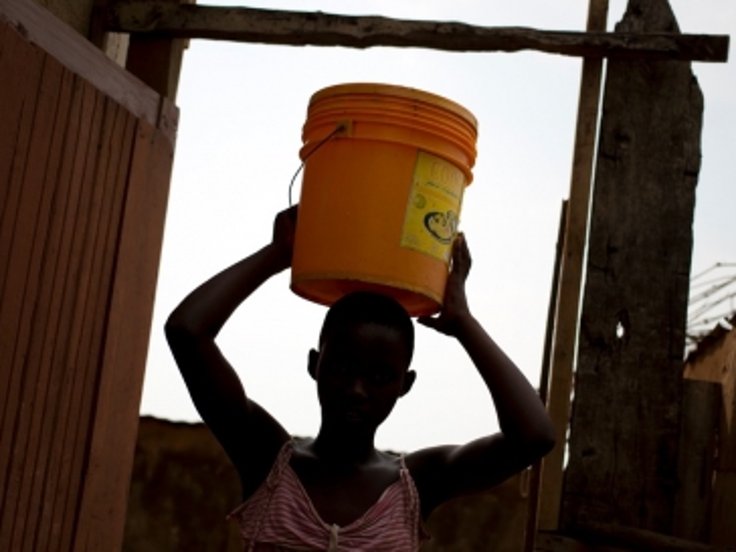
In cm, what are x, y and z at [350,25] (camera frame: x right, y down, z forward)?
(-6, -84, 408)

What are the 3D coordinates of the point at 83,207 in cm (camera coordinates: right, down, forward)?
(-82, -20, 356)

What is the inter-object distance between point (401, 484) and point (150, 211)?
5.54 ft

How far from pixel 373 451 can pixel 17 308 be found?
1149mm

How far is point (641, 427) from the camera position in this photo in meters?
4.11

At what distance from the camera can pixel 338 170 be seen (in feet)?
8.74

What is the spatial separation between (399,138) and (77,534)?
1.70m

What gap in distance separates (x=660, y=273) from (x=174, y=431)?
3718 mm

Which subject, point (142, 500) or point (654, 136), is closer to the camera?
point (654, 136)

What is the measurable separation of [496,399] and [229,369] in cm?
59

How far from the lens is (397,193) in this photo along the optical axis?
2.62 meters

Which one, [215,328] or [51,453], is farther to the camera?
[51,453]

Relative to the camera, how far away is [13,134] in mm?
3216

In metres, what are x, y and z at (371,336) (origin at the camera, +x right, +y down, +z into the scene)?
(0.01, 0.13, 2.52)

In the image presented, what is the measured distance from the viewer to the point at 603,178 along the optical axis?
13.6 feet

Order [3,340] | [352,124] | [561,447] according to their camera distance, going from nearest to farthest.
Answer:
[352,124] < [3,340] < [561,447]

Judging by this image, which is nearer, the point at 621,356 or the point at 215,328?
the point at 215,328

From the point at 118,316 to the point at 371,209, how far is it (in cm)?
142

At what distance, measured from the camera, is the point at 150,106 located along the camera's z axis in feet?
13.2

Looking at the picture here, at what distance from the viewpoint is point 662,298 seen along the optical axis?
4.13 meters

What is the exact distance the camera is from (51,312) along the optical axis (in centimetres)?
343

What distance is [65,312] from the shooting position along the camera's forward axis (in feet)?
11.5

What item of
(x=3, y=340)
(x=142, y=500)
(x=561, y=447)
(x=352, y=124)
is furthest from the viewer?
(x=142, y=500)
